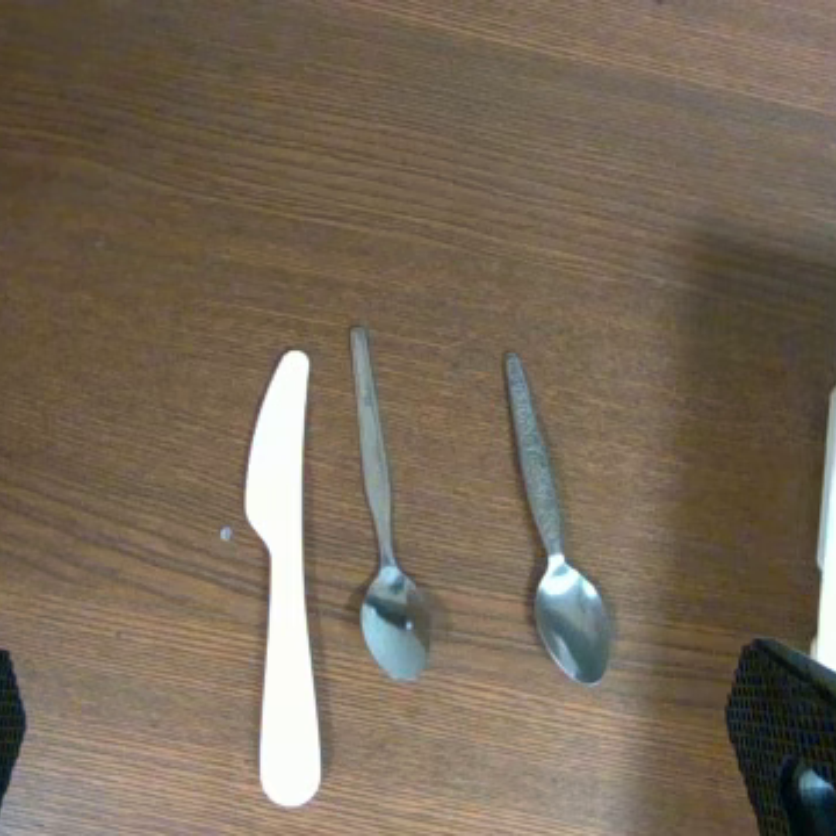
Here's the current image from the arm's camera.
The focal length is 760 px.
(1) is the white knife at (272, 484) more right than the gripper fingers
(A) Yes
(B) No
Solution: (B)
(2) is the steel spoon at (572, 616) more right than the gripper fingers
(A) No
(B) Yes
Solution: (B)
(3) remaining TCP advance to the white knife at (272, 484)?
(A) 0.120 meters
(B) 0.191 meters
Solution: (B)
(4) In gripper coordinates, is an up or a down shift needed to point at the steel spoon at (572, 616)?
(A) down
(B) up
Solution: (A)
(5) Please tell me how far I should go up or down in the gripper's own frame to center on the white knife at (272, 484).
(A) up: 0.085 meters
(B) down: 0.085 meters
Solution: (B)
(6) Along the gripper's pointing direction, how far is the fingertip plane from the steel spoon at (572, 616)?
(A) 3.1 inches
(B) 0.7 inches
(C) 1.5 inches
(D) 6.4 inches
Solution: (D)
